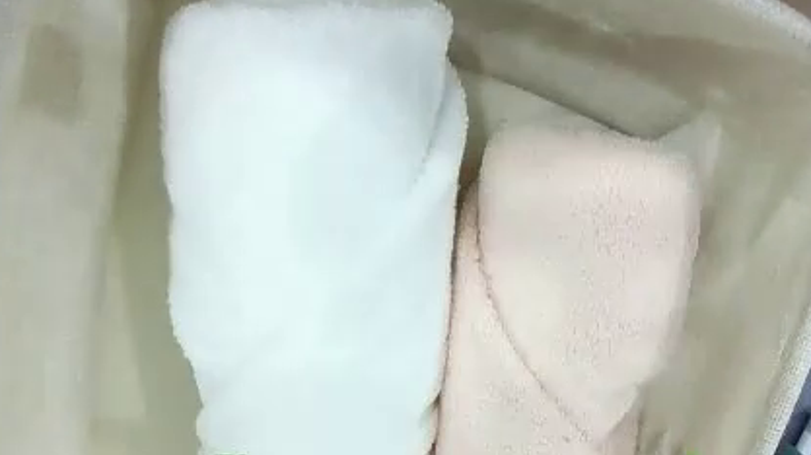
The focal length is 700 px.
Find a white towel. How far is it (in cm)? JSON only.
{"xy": [316, 121], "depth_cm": 15.9}
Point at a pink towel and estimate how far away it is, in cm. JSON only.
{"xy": [578, 218], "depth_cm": 19.5}
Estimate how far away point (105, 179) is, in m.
0.204
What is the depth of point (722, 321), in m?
0.226
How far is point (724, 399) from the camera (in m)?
0.218
